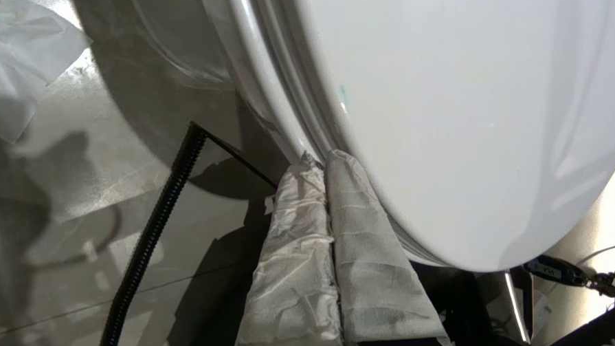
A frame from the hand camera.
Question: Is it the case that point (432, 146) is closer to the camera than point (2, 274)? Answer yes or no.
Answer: yes

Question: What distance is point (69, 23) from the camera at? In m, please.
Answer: approx. 0.537 meters

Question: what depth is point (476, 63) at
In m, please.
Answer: approx. 0.244 meters

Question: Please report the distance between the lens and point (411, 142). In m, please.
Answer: approx. 0.234 meters

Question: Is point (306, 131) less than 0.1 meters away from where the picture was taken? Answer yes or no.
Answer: no

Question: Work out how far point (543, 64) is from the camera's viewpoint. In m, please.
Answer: approx. 0.273 meters

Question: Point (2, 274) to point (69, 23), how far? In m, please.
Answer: approx. 0.331 meters

